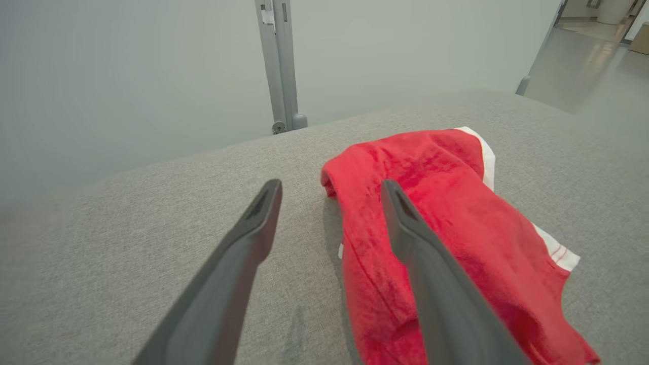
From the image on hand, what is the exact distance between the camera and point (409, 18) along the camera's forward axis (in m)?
0.63

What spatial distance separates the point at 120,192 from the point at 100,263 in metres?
0.09

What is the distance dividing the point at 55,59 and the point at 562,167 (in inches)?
29.48

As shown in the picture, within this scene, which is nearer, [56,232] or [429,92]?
[56,232]

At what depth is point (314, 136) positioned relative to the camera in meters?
0.34

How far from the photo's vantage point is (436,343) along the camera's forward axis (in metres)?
0.06

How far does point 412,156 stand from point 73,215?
31.6cm

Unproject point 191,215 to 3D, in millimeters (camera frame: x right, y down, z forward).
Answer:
(-123, 38, 229)

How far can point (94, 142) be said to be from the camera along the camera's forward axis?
1.497 feet

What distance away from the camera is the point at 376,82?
689mm

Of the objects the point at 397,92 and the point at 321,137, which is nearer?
the point at 321,137

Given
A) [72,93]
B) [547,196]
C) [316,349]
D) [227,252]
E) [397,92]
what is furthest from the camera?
[397,92]

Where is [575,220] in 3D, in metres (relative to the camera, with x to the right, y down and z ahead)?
(0.242, 0.044, 0.225)

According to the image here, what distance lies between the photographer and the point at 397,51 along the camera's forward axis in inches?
26.21

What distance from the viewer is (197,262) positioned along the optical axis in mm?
192

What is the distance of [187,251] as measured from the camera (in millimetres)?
199

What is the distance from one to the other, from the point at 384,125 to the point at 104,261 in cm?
34.8
